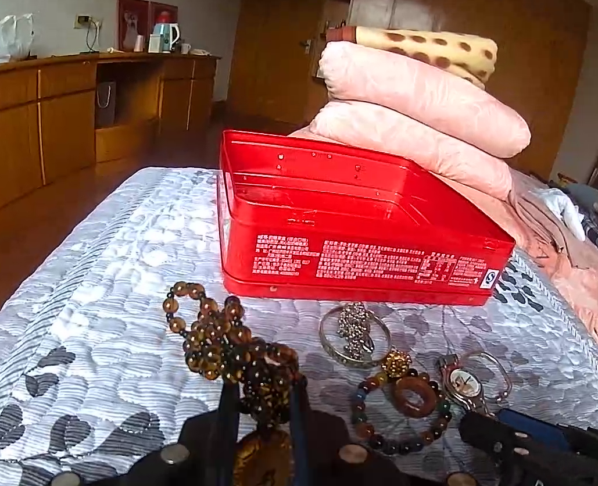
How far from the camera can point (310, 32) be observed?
3.488m

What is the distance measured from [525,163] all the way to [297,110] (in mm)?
2518

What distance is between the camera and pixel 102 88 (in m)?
1.590

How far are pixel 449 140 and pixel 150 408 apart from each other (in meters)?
1.041

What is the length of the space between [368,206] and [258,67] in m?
3.920

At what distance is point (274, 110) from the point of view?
3962 millimetres

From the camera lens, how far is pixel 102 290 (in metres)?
0.216

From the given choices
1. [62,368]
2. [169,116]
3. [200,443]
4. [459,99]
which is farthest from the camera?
[169,116]

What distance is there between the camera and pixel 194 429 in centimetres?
8.2

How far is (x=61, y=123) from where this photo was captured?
134.5 cm

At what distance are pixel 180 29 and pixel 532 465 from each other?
137.88 inches

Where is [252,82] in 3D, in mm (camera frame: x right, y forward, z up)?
(-496, 3884, 1897)

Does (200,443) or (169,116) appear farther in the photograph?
(169,116)

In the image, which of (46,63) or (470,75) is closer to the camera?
(470,75)

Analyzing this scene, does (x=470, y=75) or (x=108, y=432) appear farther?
(x=470, y=75)

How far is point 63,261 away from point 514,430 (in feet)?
1.038

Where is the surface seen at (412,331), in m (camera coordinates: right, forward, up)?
(0.085, 0.251, -0.063)

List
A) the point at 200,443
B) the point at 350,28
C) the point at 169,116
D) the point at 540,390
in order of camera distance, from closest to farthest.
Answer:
the point at 200,443 → the point at 540,390 → the point at 350,28 → the point at 169,116

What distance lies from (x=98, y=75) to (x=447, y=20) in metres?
2.988

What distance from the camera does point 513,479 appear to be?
0.094 meters

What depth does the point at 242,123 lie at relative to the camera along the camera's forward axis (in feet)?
11.411

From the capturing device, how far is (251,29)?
363.0 centimetres

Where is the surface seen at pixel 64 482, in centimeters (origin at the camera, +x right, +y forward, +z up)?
(-5.1, 5.2, -5.1)
